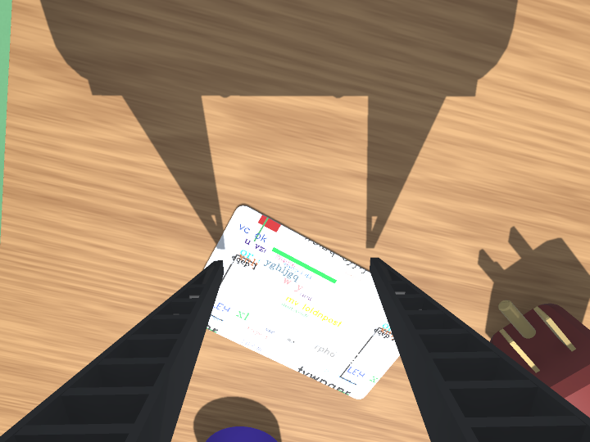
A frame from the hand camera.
The distance of the card at [300, 304] from the plug at [549, 349] is about nine centimetres.
The estimated distance from the surface at [17, 220] to the surface at [291, 36] is twelve centimetres.
Relative to the camera, the card at [300, 304] sits at a depth of fourteen centimetres.
Between the plug at [549, 349] and the surface at [322, 389], the nearer to the camera turns out to be the plug at [549, 349].
The range from the camera to the surface at [224, 209] is twelve centimetres.
Between the surface at [17, 220] and the surface at [291, 36], the nearer to the camera turns out to be the surface at [291, 36].
Along the camera's viewing axis, the surface at [252, 209] is twelve centimetres out.
